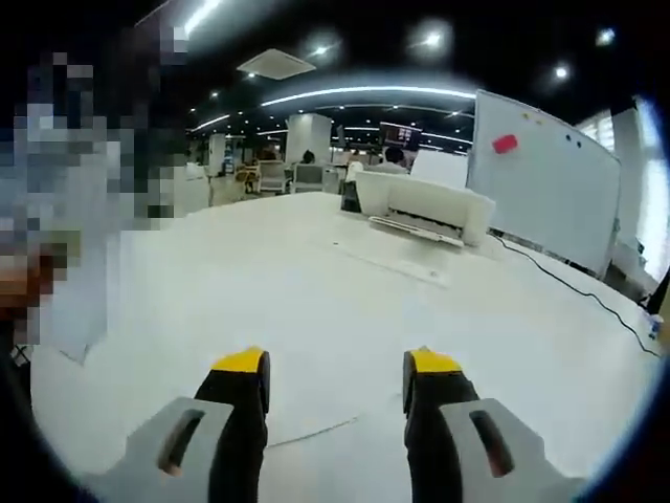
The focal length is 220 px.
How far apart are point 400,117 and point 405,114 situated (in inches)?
6.40

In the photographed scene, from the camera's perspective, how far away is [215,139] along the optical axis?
13.847 ft

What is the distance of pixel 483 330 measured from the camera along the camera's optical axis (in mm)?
223

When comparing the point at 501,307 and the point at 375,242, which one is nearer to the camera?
the point at 501,307

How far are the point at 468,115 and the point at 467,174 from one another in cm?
472.1

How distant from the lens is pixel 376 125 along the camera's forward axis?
15.636ft

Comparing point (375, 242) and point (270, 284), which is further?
point (375, 242)

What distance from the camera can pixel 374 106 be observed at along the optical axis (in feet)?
14.336

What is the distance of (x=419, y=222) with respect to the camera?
62.0cm

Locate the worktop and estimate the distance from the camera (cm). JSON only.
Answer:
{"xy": [347, 293], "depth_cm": 28.6}

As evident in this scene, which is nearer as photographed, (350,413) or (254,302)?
(350,413)

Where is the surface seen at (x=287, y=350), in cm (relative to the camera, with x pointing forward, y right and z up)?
(18.7, -4.5, -8.8)

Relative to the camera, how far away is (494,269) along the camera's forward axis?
1.340 feet

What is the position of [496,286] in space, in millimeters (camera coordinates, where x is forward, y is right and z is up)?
(334, 305, -61)

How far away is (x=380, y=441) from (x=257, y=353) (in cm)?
10.7

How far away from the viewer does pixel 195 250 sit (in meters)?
0.355

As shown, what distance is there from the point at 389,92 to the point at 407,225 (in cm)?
456.6

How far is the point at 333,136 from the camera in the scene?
518.1cm
